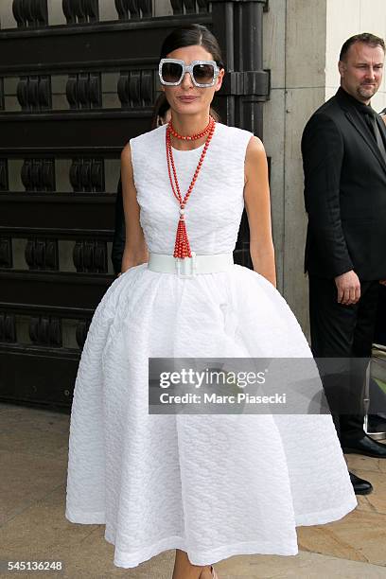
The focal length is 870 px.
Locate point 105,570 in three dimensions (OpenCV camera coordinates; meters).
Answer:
(-0.36, 1.17, 3.64)

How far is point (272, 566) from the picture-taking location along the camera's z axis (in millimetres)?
3682

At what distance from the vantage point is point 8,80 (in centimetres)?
571

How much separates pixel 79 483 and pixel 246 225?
240 centimetres

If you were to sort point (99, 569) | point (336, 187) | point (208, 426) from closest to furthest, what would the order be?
1. point (208, 426)
2. point (99, 569)
3. point (336, 187)

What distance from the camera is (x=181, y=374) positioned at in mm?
2838

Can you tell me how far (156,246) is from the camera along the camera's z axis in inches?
119

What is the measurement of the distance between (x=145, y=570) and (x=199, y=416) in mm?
1139

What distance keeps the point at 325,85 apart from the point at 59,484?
2666mm

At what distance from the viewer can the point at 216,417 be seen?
9.20 feet

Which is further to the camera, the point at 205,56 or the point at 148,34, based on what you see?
the point at 148,34

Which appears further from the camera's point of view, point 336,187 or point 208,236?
point 336,187

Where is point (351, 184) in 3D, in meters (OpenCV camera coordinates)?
(0.81, -0.54, 4.48)

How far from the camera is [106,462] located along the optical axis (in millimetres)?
3023

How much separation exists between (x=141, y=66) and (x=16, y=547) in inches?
112

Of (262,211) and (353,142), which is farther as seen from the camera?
(353,142)

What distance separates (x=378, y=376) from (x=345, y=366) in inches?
18.8

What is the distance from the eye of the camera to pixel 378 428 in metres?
5.30

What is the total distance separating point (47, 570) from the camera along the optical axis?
12.0ft

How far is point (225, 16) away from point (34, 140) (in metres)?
1.49

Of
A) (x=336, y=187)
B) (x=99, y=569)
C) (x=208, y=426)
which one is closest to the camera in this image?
(x=208, y=426)

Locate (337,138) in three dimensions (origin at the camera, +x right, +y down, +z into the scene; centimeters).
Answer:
(73, -76, 439)

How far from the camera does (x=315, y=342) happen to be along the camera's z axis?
4.75m
